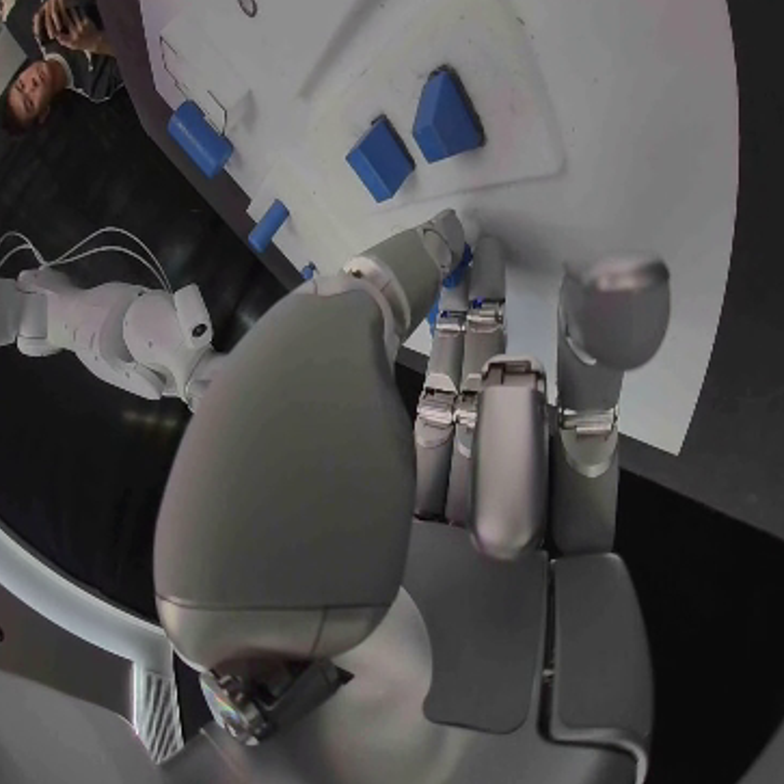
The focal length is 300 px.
How wide is the blue block located at (x=381, y=158) from the gripper's point of view?
roughly 2.0 centimetres
Looking at this photo, what's the depth of the blue block located at (x=381, y=158)?
roughly 10.4 centimetres
